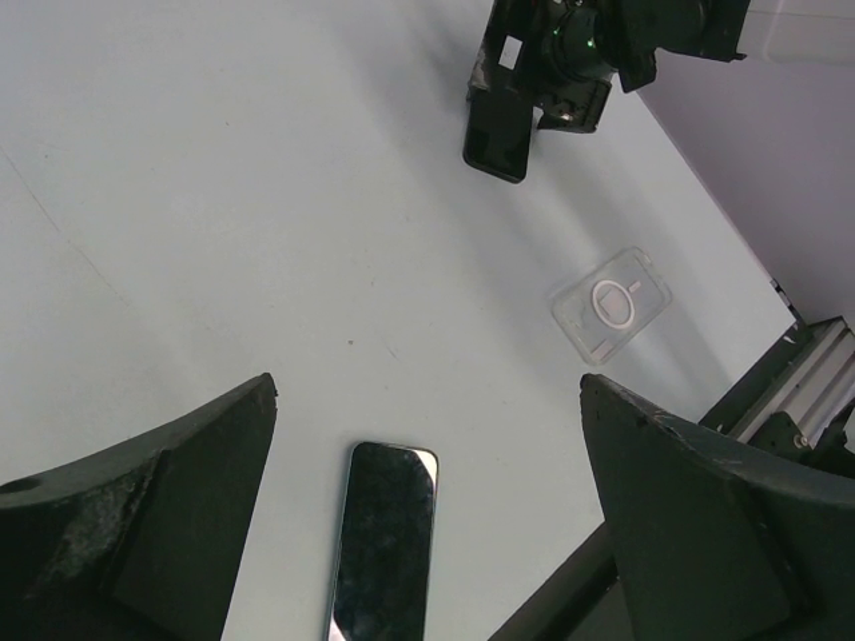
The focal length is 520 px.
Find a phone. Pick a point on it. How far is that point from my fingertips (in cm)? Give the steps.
Where the fingertips would meet: pixel (425, 386), depth: about 14.9 cm
Phone: pixel (390, 500), depth: about 38.9 cm
Forward = object depth - fingertip depth = 38.9 - 14.9 = 24.0 cm
Right of the fingertips: about -2.9 cm
Down from the fingertips: about 11.3 cm
Straight-line distance = sqrt(forward^2 + right^2 + down^2) = sqrt(24.0^2 + (-2.9)^2 + 11.3^2) = 26.7 cm
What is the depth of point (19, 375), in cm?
33.3
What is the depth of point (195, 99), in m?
0.443
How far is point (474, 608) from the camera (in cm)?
39.4
